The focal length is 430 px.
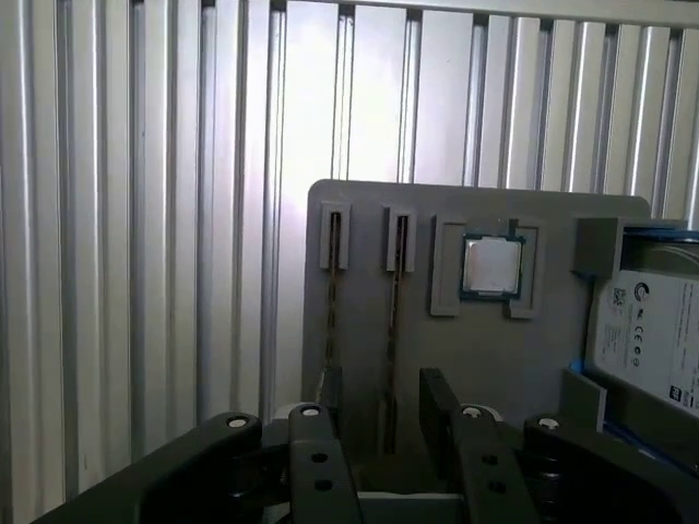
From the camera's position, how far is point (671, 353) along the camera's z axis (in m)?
0.195

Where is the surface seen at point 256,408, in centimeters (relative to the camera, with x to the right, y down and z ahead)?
(-5.8, 8.7, 26.4)

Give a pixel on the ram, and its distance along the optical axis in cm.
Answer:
[392, 317], 25.2 cm

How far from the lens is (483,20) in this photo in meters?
0.249

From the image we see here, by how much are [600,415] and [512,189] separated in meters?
0.132

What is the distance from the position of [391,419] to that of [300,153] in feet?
0.536

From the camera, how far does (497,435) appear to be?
0.330 ft

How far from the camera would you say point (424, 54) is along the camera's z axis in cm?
24.8

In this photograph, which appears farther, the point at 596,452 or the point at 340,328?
the point at 340,328

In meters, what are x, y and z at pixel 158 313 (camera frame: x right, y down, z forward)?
(-0.115, 0.028, 0.257)

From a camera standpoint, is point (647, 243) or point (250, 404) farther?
point (250, 404)

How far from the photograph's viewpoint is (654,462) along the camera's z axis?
9.2 centimetres

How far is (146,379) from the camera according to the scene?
261 millimetres

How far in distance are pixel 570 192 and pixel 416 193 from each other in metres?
0.092

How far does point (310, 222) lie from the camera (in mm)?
249

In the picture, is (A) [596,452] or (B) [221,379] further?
(B) [221,379]

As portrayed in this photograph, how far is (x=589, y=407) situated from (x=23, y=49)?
1.225 ft

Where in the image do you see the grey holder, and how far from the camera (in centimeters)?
(546, 361), 26.1 centimeters

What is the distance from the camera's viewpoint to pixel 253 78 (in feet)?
0.808
